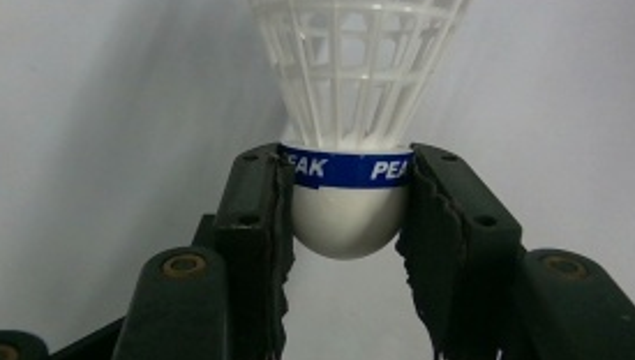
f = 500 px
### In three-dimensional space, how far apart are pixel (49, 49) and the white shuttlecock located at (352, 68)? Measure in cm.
about 12.5 cm

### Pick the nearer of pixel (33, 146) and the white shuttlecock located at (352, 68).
the white shuttlecock located at (352, 68)

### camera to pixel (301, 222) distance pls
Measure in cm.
about 8.7 cm

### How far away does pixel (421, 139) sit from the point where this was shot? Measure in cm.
about 16.5 cm

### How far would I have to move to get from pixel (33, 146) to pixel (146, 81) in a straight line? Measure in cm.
about 4.1 cm

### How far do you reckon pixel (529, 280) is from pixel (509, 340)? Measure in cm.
about 1.2 cm

